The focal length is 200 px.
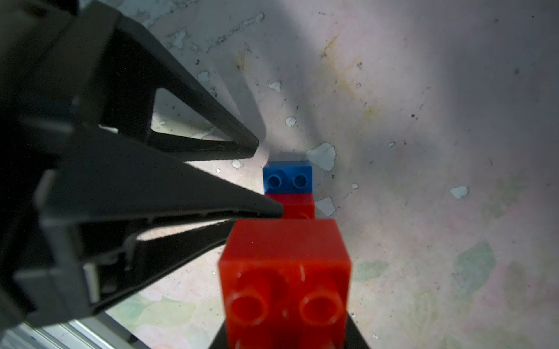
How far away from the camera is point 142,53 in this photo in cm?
8.3

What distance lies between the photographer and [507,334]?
6.59 inches

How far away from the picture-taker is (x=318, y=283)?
54mm

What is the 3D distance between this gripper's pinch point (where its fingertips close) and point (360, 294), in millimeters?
106

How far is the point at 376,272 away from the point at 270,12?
0.625ft

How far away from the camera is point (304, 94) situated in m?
0.130

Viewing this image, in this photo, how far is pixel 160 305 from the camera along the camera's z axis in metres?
0.183

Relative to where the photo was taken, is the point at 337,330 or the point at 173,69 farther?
the point at 173,69

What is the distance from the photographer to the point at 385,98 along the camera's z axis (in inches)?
5.04

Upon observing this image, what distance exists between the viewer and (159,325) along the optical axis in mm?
189

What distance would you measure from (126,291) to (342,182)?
0.424 ft

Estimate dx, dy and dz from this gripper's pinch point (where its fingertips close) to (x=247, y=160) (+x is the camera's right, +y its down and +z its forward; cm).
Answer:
(-2.5, -6.2, 4.8)

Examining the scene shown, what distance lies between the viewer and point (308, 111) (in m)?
0.133

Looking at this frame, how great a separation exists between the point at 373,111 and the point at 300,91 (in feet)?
0.163

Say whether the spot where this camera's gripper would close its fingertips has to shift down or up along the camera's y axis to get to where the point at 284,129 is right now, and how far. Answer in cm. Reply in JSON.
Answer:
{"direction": "up", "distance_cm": 8.2}

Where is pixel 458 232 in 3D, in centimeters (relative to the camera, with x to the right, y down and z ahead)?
(13.4, 3.8, 14.7)

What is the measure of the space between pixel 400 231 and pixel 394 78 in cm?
10.2

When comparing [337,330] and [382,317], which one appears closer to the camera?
[337,330]

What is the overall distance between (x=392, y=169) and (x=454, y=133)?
0.044 metres

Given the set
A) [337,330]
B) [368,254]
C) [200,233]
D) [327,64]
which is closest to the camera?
[337,330]

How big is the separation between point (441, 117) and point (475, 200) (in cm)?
6.3

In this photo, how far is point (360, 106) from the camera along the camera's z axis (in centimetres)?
13.0

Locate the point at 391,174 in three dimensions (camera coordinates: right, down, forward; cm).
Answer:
(7.8, -0.3, 14.0)

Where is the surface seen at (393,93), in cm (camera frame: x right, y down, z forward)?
(7.3, -5.1, 12.7)

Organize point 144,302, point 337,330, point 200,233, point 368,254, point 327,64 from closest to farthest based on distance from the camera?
point 337,330
point 200,233
point 327,64
point 368,254
point 144,302

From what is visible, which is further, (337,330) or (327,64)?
(327,64)

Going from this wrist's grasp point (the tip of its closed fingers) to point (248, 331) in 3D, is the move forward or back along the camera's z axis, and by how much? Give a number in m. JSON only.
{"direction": "back", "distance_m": 0.038}
